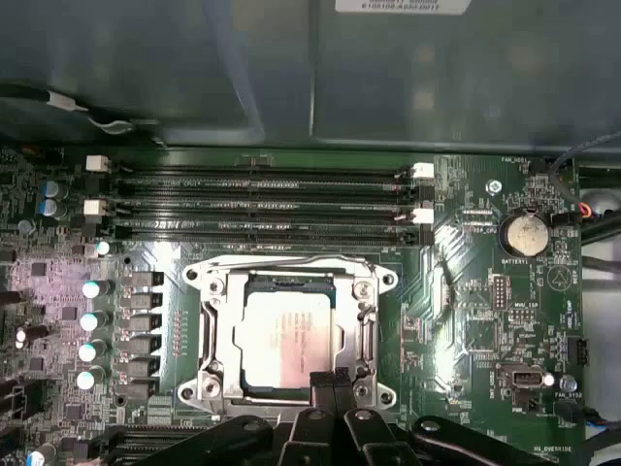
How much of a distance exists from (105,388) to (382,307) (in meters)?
0.136

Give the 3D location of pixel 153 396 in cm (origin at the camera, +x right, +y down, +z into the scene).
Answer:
(-7.3, 7.5, 18.0)

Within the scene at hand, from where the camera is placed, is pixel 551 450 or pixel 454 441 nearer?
pixel 454 441

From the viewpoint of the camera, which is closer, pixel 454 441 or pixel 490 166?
pixel 454 441

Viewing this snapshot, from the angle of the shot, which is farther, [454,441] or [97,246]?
[97,246]

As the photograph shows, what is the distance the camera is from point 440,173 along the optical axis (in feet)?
0.610

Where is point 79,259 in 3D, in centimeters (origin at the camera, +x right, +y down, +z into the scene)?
(-11.0, 1.1, 18.4)

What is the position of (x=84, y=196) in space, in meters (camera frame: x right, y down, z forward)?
(-0.109, -0.020, 0.186)

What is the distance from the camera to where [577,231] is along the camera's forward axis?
18.7 cm

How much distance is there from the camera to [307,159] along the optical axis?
19.0 centimetres

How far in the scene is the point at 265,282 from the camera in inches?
7.18

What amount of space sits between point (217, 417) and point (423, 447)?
0.354 feet

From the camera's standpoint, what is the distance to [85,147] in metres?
0.191

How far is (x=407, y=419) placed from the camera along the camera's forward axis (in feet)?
0.594

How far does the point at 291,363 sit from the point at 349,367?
0.027m

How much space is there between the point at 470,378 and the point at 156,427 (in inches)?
5.89

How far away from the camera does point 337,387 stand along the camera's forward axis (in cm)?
14.3

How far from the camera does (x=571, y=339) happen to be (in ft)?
0.606

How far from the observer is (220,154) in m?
0.190

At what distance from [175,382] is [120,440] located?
0.033 m

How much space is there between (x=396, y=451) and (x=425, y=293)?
0.103 meters
